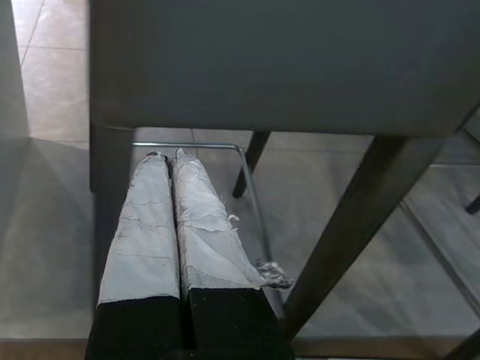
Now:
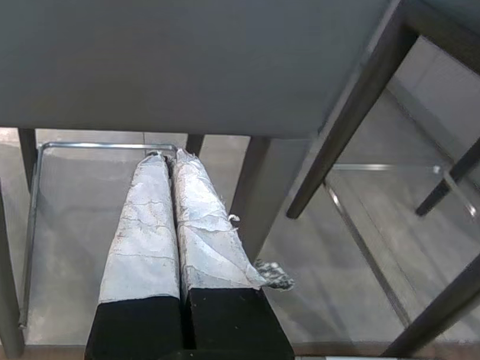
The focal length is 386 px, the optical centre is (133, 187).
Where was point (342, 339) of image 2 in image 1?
[410, 333]
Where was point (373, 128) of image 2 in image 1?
hidden
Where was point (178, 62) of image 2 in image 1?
[354, 68]
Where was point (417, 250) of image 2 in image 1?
[472, 247]
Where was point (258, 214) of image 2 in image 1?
[375, 210]
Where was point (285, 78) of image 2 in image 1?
[446, 82]
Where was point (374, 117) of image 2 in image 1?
hidden
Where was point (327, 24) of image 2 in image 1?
out of view
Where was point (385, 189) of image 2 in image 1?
[433, 187]
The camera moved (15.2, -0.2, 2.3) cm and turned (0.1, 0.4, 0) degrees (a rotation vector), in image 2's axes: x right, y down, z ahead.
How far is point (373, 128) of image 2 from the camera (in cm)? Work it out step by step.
Match in image 1: hidden, so can't triangulate
Depth: about 138.3 cm
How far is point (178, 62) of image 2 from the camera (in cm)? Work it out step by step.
Match in image 1: (354, 68)
Lens distortion: small
Without the rotation = (354, 68) rotated by (-0.1, -0.4, 0) degrees = (350, 69)
Disparity in x = 350 - 178 = 172 px
Pixels from centre = 350 - 133 = 217 px
Depth = (focal length * move right - pixels from centre * move ahead) / disparity = (386 * 15.2 - 217 * 2.3) / 172 = (5867.2 - 499.1) / 172 = 5368.1 / 172 = 31.2 cm
